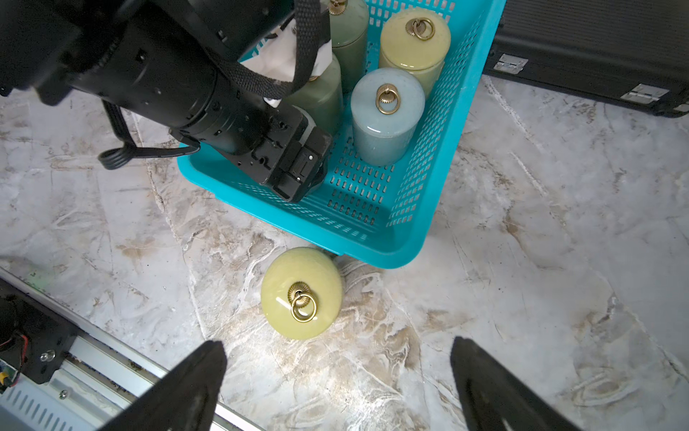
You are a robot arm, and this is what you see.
With the gripper as reference, the canister at column 388, row 99 sits to the right.
The teal basket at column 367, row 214 lies ahead of the gripper tips, along the gripper axis, by 23.0 cm.
The gripper's remaining advance to be level with the black case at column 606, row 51 is 27.5 cm.
To aim directly at the black case, the end effector must shift, in its own camera frame, up.
Measured sideways from the fingers, the position of the black case is 31.3 cm right.
Along the tool axis, the canister at column 388, row 99 sits beyond the tool tip by 21.3 cm.
